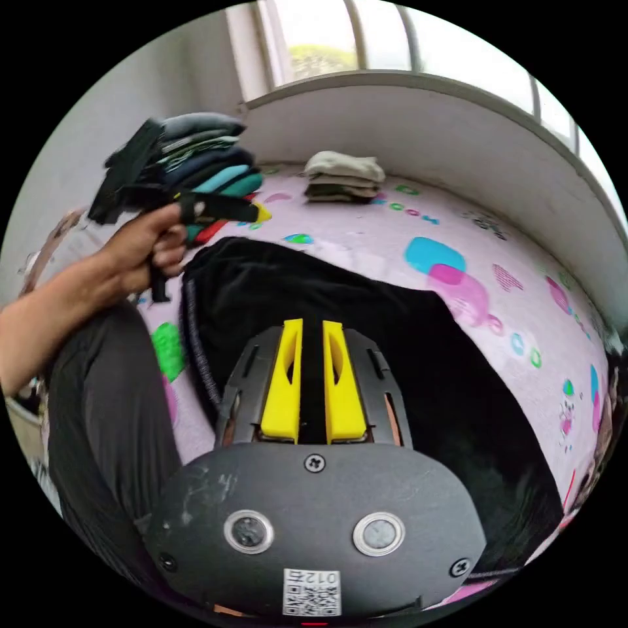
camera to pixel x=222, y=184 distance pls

Roughly 47.5 cm

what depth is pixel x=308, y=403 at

Roughly 22.6 cm

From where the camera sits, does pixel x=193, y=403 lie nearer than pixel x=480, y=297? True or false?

True

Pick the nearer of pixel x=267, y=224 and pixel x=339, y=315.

Pixel x=339, y=315

